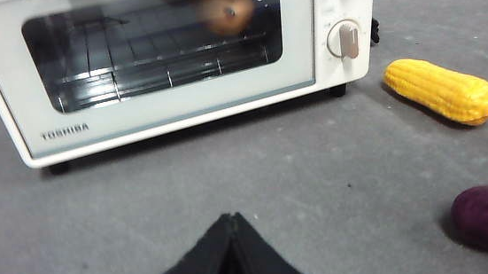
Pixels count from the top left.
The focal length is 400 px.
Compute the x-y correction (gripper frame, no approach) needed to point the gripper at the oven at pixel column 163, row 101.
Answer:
left by 66 mm, down by 25 mm
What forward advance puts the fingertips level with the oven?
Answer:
approx. 271 mm
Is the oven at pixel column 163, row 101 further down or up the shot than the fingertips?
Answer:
up
